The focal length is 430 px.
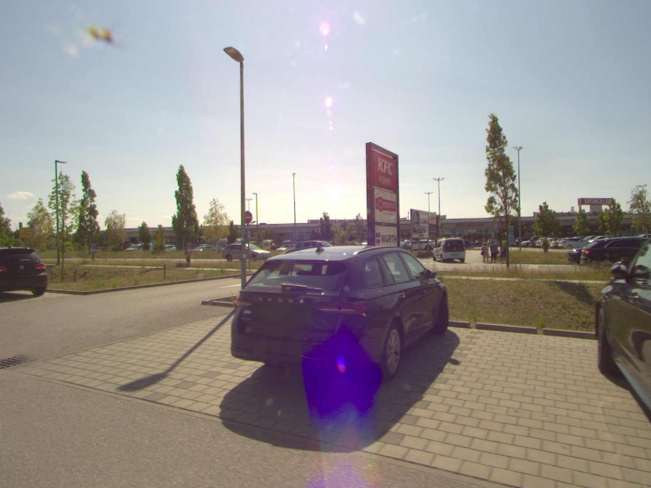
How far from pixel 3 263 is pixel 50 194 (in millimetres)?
12070

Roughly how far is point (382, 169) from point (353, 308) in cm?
1074

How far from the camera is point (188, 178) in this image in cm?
3022

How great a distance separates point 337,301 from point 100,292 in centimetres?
1185

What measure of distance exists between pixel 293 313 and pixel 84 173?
122 feet

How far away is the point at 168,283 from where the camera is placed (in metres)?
15.8

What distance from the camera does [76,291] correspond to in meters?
13.5

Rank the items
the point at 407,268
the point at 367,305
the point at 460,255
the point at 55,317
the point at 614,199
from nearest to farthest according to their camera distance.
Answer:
the point at 367,305
the point at 407,268
the point at 55,317
the point at 460,255
the point at 614,199

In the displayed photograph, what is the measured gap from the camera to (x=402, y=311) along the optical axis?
4933 millimetres

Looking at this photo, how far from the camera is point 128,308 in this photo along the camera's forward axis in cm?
1022

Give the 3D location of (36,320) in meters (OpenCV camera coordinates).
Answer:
(-5.94, 1.51, 8.88)

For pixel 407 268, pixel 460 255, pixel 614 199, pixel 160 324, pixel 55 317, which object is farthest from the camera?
pixel 614 199

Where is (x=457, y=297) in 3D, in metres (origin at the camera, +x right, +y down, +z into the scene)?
(4.06, 1.58, 13.05)

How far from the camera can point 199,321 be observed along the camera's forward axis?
855cm

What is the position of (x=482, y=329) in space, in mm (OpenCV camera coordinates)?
(2801, 1458, 7550)

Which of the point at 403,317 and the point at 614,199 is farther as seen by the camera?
the point at 614,199

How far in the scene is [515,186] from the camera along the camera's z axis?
18.7 metres

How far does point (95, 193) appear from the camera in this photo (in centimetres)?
3564

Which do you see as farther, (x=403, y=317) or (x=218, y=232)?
(x=218, y=232)

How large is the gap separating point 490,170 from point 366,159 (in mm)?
8412

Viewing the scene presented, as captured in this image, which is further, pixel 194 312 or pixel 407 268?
pixel 194 312

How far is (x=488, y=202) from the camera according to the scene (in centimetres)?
1921

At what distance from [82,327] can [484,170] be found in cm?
1705
